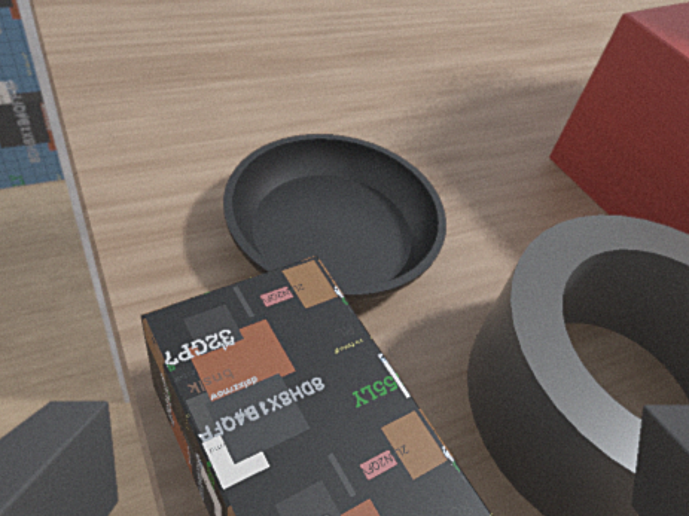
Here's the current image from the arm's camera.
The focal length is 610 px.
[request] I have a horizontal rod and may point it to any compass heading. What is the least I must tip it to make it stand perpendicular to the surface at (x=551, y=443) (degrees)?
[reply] 0
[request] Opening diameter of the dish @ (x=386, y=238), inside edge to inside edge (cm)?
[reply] 8.6
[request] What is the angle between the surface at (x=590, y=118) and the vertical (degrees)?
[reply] 0
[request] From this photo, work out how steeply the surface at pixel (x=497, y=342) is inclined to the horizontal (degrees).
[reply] 90
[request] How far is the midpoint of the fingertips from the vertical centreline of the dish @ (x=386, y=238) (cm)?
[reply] 14.7
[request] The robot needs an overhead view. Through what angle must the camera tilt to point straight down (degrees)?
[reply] 41
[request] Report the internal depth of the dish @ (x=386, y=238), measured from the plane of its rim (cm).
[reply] 1.5
